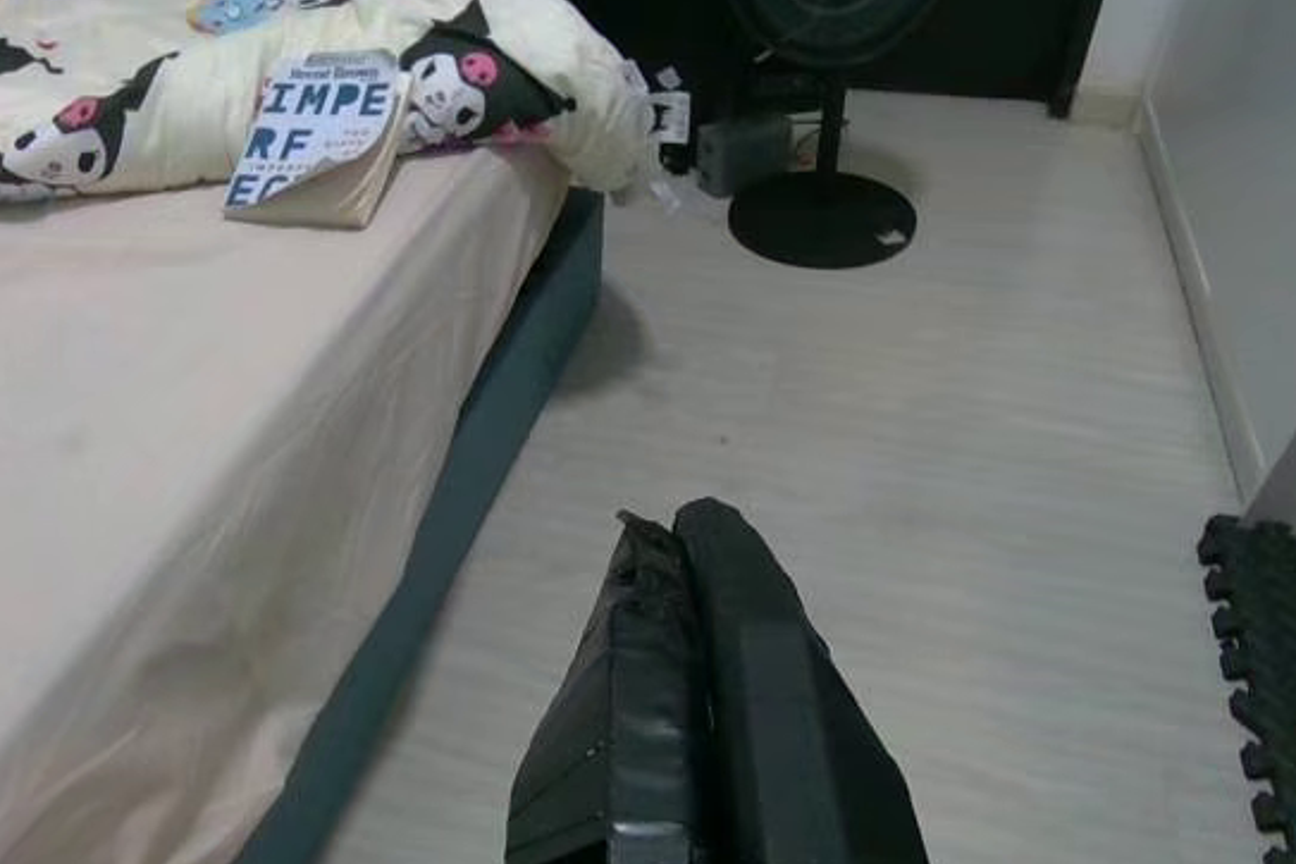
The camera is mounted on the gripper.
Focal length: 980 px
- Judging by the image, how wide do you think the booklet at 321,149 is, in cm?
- 14.7 cm
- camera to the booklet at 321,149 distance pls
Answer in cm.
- 93.5 cm
